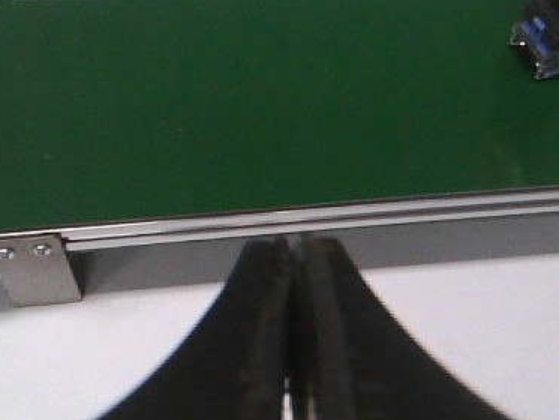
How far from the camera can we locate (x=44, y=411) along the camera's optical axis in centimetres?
35.8

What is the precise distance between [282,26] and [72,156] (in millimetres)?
135

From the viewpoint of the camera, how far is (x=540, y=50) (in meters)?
0.367

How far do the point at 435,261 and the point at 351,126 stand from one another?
9.6cm

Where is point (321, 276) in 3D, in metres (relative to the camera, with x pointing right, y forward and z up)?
(0.006, 0.100, -0.009)

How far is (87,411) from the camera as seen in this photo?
35.8cm

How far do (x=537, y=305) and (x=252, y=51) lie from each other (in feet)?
0.663

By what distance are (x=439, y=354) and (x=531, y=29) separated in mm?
172

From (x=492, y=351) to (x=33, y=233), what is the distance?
0.755 ft

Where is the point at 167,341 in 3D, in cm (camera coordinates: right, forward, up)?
(-5.6, 37.8, -6.4)

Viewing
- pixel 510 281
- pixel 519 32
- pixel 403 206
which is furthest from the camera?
pixel 510 281

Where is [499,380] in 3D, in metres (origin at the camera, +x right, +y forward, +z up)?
(0.108, 0.375, -0.083)

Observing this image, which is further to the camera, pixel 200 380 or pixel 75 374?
pixel 75 374

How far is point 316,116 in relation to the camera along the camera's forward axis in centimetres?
36.8

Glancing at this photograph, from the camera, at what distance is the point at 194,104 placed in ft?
1.211

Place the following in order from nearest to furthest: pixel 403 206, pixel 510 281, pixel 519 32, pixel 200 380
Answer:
pixel 200 380 → pixel 403 206 → pixel 519 32 → pixel 510 281

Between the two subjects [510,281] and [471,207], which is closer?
[471,207]

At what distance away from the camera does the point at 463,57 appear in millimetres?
391

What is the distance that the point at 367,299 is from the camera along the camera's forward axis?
0.095m

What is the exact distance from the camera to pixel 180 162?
1.148 ft

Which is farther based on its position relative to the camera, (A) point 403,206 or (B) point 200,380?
(A) point 403,206

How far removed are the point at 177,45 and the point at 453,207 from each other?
167 mm

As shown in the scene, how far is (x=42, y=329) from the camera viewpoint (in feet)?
1.239
